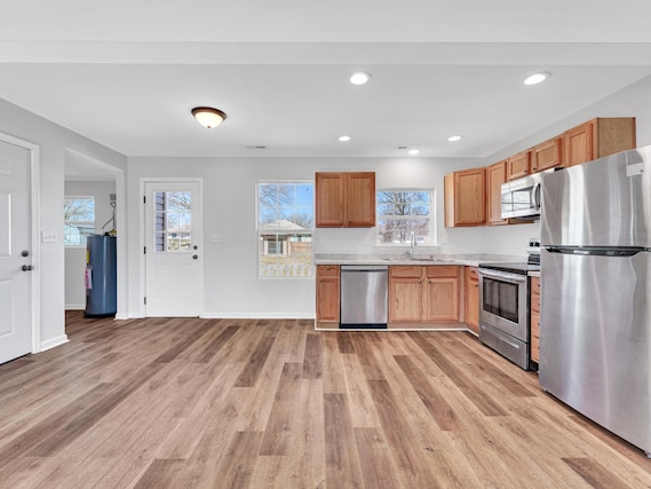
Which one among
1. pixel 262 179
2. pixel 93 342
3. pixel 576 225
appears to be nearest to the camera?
pixel 576 225

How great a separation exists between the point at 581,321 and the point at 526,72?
1.88 meters

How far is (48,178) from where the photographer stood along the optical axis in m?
3.35

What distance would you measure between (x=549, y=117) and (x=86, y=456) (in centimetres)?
474

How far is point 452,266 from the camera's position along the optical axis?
4.24 metres

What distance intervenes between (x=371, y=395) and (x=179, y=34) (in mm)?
2752

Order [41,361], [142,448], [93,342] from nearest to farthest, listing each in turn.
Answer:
1. [142,448]
2. [41,361]
3. [93,342]

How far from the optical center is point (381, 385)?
2565mm

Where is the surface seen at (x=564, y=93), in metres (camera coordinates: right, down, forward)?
(2.12, -1.34, 2.82)

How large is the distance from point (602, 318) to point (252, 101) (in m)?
3.15

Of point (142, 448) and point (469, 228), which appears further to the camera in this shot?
point (469, 228)

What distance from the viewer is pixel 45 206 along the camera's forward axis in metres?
3.30

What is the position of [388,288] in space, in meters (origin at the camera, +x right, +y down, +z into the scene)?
(0.84, 0.59, 4.22)

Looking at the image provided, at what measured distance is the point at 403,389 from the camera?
8.15 ft

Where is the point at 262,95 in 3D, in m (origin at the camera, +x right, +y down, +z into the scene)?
(-0.57, -1.34, 2.79)

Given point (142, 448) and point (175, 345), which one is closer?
point (142, 448)

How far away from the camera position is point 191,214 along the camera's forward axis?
190 inches

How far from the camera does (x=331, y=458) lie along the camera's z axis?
5.51ft

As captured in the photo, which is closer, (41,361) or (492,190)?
(41,361)

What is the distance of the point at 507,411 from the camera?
7.22 ft

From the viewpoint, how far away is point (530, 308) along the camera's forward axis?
115 inches

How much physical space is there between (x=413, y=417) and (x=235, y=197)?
3.88 m

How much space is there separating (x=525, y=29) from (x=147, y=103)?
307 centimetres
